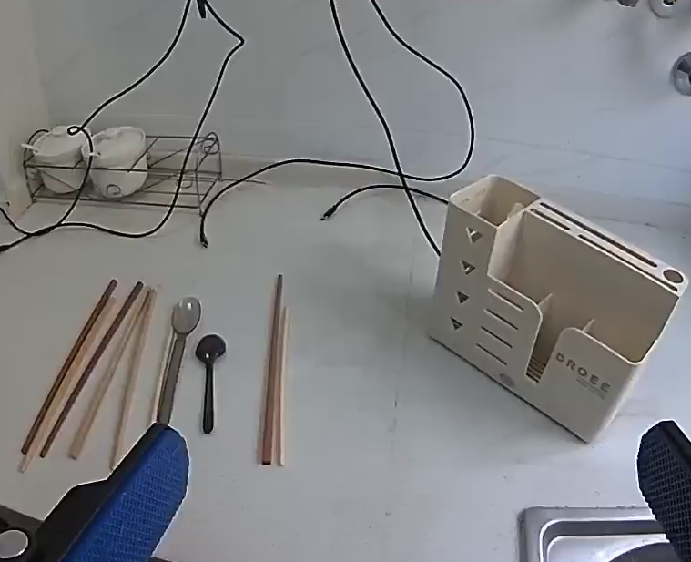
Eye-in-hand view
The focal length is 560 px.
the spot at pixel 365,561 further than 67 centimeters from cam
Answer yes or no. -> No
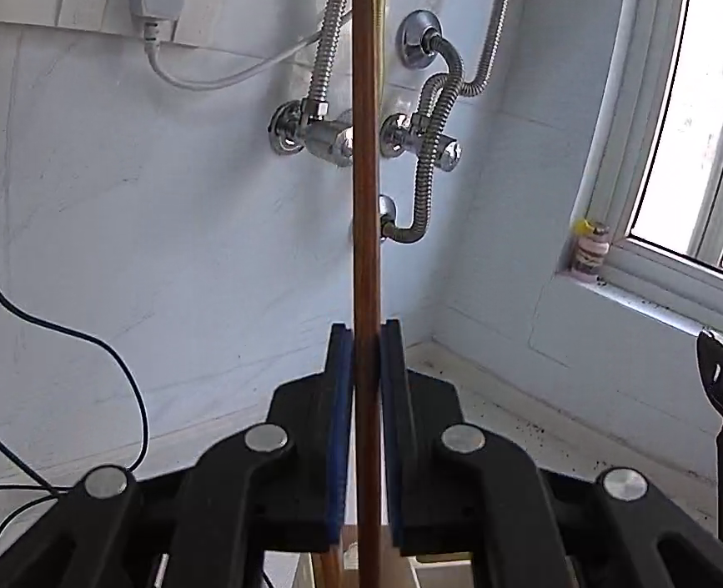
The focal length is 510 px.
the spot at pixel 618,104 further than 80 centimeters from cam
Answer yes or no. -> No
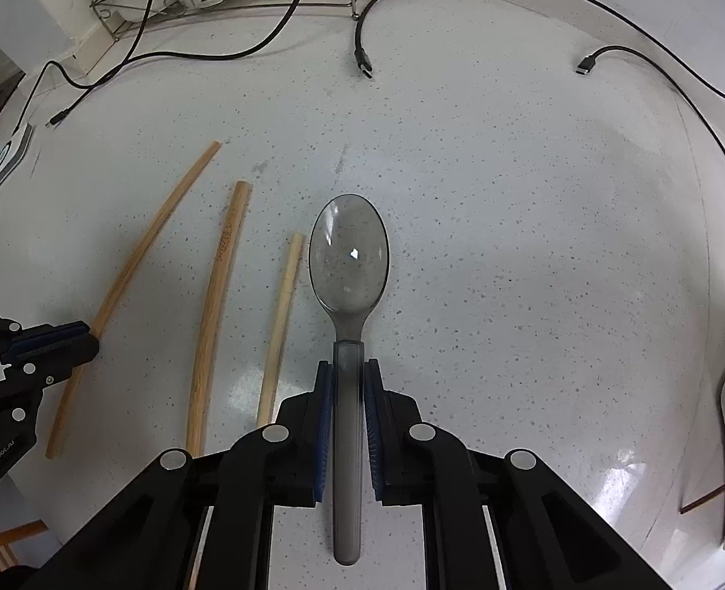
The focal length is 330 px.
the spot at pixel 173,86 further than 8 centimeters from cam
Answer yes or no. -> Yes
